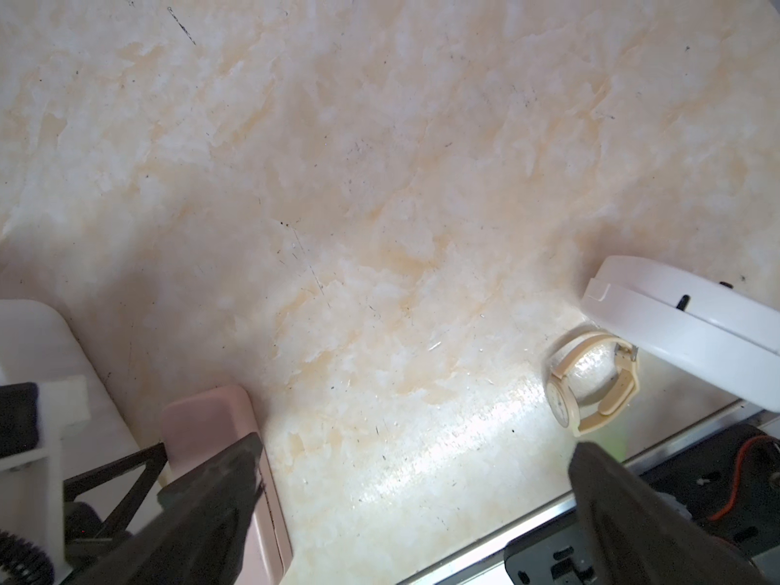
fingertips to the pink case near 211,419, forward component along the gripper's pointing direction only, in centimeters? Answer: 13.3 cm more.
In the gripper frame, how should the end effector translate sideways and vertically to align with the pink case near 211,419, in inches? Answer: It's 6.6 in to the left and 4.9 in down.
